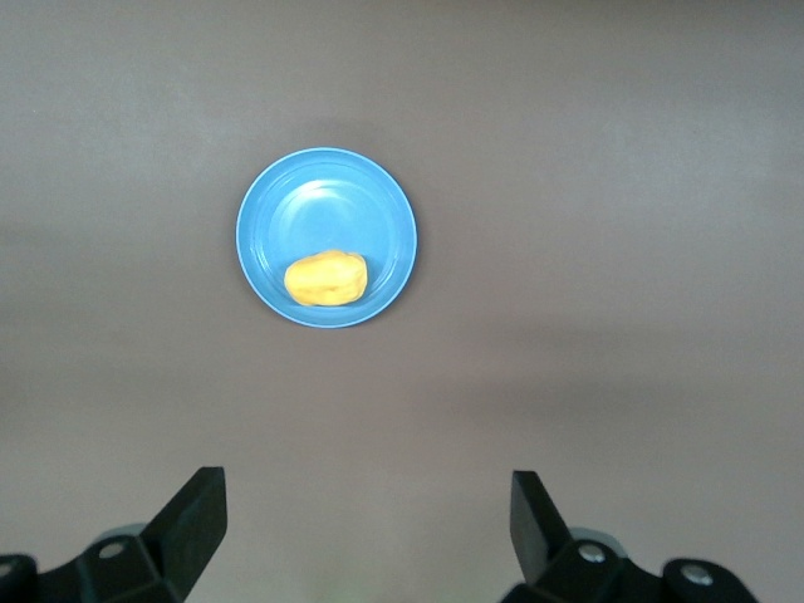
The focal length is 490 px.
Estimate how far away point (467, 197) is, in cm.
55.7
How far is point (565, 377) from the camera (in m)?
0.599
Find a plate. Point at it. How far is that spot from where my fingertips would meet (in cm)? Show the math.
Where the fingertips would meet: at (373, 480), depth ~ 16.4 cm
Plate: at (322, 200), depth ~ 54.6 cm
Forward = object depth - fingertip depth = 54.6 - 16.4 = 38.2 cm
Right of the fingertips ~ -8.2 cm
Down from the fingertips ~ -17.6 cm
Total distance = sqrt(forward**2 + right**2 + down**2) = sqrt(38.2**2 + (-8.2)**2 + (-17.6)**2) = 42.9 cm
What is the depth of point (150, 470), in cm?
60.0
